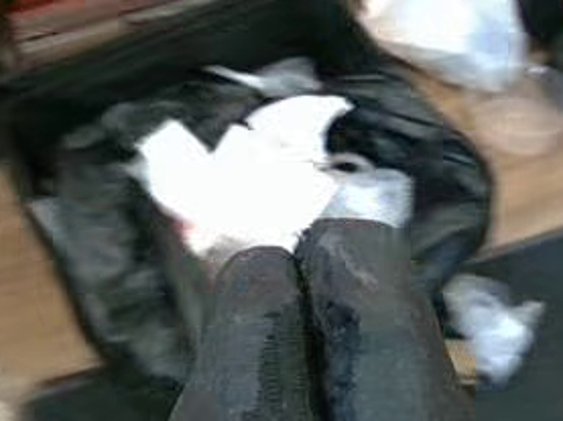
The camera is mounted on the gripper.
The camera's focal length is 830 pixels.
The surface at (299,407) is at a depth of 7.4 centimeters.
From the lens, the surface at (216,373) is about 7.9 centimeters away.
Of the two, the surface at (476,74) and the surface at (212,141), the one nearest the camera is the surface at (212,141).
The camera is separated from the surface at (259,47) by 104.8 centimeters.
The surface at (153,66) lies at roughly 99.0 centimeters from the camera.
